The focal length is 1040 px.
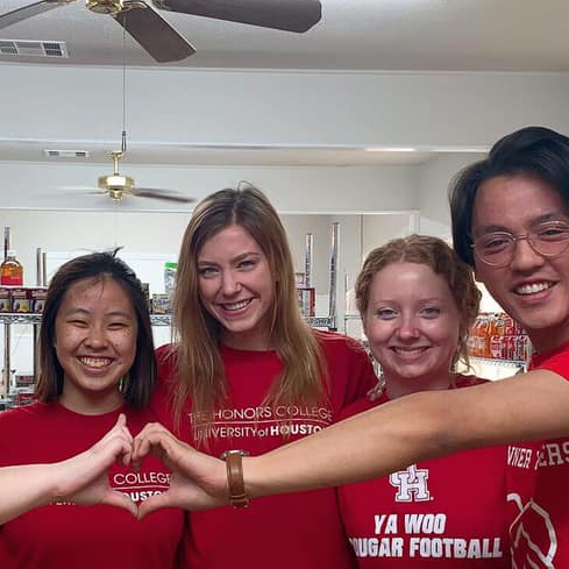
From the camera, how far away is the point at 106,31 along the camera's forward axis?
19.7 feet

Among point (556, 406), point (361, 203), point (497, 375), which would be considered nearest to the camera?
point (556, 406)

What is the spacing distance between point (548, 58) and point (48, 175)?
5195 millimetres

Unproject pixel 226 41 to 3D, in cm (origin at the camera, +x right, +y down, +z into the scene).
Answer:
(-35, -144, 626)

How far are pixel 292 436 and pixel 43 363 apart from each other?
0.55 metres

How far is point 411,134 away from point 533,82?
2.89 ft

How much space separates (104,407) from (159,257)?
406 inches

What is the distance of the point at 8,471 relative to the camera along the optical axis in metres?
1.21

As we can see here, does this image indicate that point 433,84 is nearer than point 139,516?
No

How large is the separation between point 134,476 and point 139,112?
16.9ft

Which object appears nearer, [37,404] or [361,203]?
[37,404]

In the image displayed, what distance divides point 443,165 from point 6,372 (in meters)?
5.61

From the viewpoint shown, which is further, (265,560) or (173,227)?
(173,227)

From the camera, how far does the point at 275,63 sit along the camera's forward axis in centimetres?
680

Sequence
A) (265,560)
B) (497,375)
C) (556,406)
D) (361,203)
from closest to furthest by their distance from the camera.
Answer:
1. (556,406)
2. (265,560)
3. (497,375)
4. (361,203)

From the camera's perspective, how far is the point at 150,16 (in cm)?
379

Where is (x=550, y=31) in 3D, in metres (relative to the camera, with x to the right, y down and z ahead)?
(1.50, -1.43, 6.20)

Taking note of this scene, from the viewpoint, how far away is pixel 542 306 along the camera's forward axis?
157cm

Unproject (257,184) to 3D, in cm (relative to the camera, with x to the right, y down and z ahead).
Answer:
(-27, -98, 1032)

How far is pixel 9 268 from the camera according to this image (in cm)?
546

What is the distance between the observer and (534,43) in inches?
254

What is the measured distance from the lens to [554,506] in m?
1.49

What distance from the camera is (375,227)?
12543 mm
